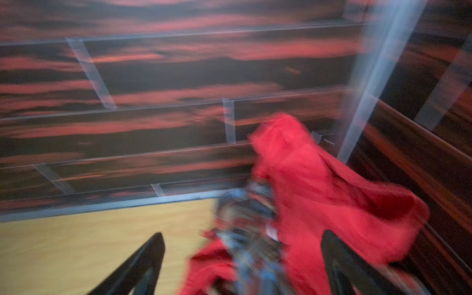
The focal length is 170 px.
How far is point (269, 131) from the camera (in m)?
0.356
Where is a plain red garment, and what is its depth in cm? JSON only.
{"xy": [374, 214], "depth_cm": 27.7}
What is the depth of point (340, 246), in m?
0.077
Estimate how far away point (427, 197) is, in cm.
26.1
